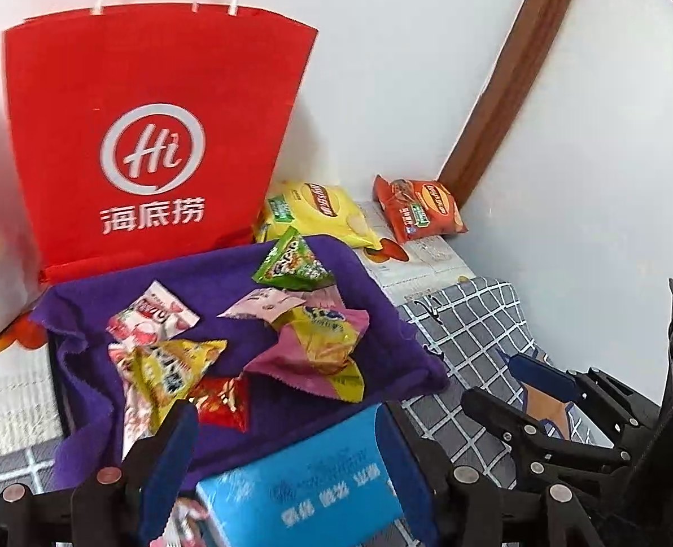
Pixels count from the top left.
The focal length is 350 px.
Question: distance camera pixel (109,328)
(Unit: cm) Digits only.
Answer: 26.1

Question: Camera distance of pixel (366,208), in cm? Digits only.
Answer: 59.7

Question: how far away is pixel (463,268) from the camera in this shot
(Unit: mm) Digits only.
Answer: 581

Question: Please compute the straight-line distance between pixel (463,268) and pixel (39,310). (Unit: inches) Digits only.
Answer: 23.7

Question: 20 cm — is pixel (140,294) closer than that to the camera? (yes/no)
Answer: No

